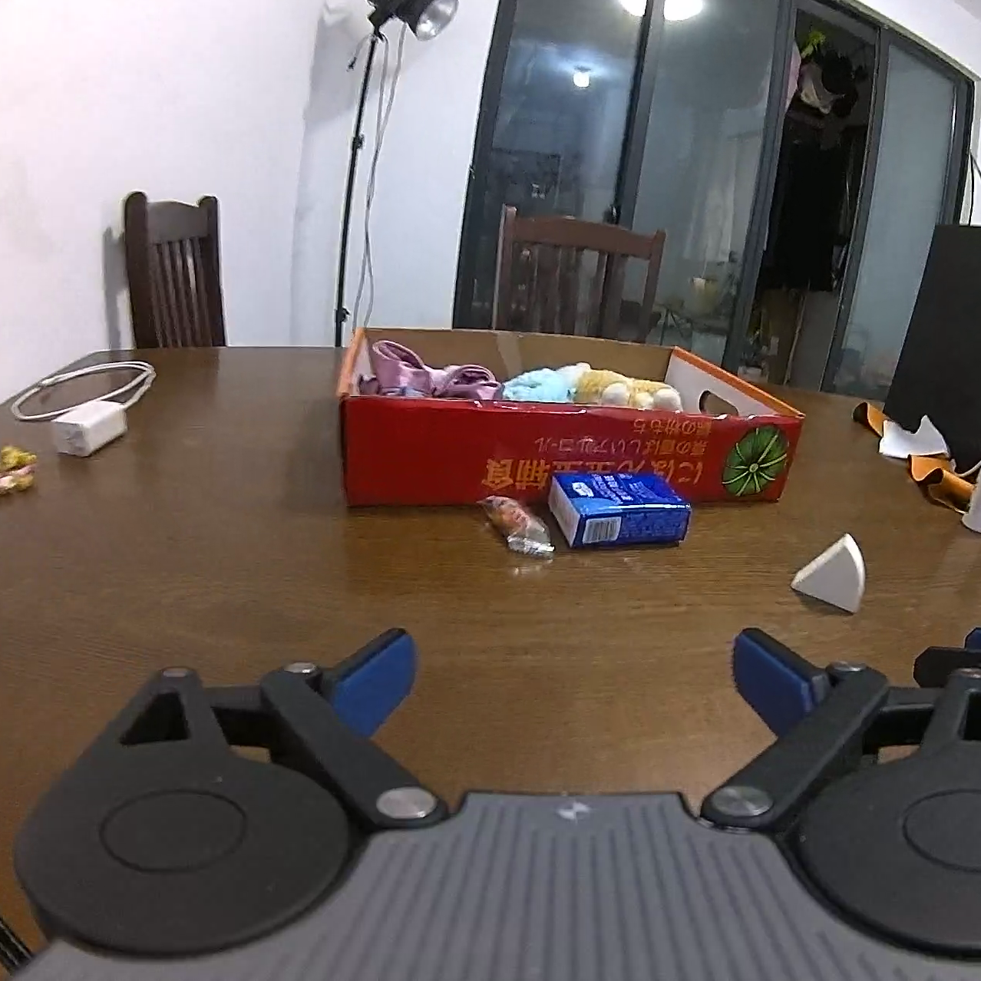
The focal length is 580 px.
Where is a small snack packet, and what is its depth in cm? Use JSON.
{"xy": [518, 524], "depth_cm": 32.2}
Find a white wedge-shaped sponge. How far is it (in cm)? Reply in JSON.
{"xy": [833, 573], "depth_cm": 30.7}
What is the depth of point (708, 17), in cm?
165.0
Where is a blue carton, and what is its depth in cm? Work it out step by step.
Position in the image: (618, 511)
Endpoints: (549, 510), (691, 510)
Apparent size = 691 - 549 = 142 px
True size ~ 8.6 cm
Distance from the camera = focal length * true size / apparent size = 580 * 8.6 / 142 = 35.1 cm
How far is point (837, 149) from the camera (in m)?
2.15
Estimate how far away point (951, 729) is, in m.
0.07
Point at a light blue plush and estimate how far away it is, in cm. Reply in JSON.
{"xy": [537, 384], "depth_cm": 45.8}
